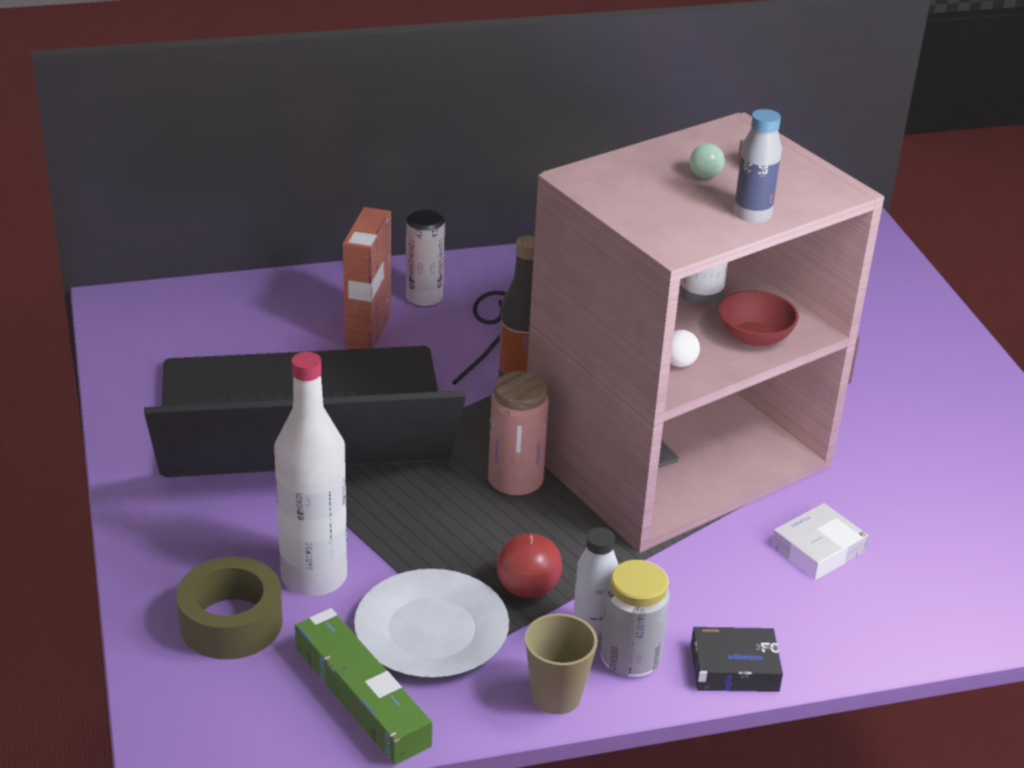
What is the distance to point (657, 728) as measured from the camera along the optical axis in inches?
70.52

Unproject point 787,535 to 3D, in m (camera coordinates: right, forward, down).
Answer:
(0.326, 2.008, 0.179)

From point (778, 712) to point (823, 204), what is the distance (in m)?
0.565

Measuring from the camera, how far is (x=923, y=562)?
2021 mm

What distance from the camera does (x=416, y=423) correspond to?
1.994m

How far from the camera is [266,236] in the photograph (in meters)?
2.458

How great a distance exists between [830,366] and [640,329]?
333mm

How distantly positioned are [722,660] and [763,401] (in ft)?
1.576

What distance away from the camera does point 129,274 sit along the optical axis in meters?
2.437

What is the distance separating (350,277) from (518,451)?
0.386 metres

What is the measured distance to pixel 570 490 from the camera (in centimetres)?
209.8

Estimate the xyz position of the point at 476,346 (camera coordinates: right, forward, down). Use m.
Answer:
(-0.049, 2.348, -0.052)

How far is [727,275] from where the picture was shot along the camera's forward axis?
2137mm

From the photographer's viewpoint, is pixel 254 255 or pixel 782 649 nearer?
pixel 782 649

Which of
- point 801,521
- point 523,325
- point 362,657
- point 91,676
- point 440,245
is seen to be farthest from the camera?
point 91,676

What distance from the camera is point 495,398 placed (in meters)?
2.021

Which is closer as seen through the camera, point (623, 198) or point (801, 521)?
point (623, 198)
